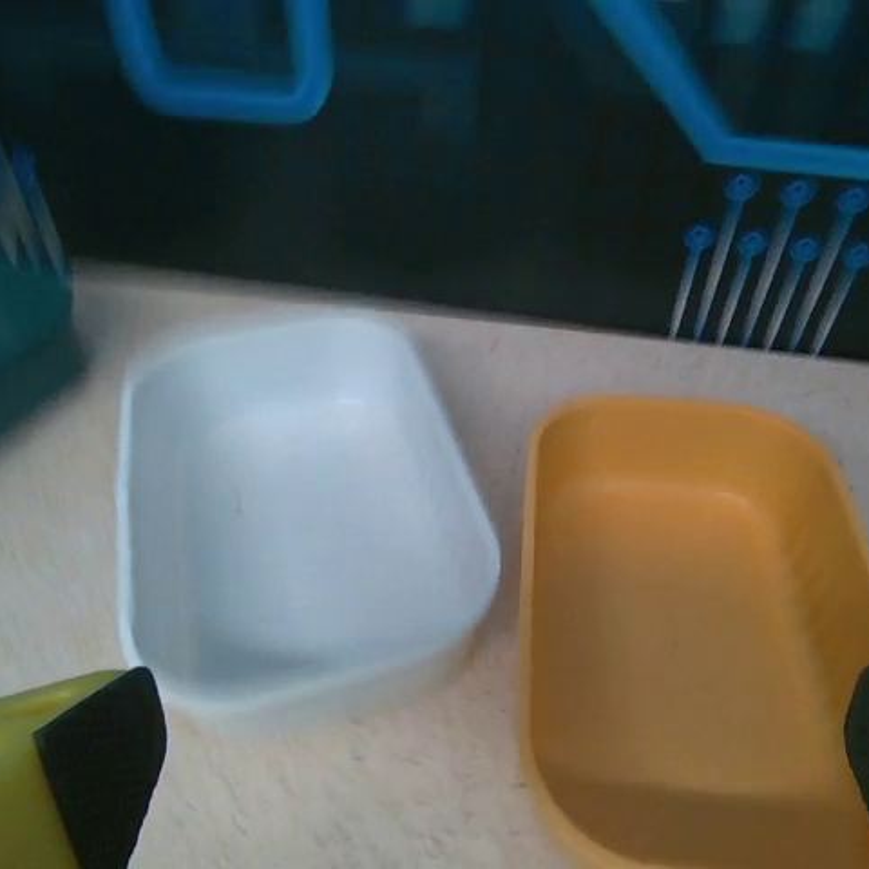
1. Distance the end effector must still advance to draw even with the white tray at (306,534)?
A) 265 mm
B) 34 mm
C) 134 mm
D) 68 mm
A)
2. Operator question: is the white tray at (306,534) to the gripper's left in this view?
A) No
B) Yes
B)
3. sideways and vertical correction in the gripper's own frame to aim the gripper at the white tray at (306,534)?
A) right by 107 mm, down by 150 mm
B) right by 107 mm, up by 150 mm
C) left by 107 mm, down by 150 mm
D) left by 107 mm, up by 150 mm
C)
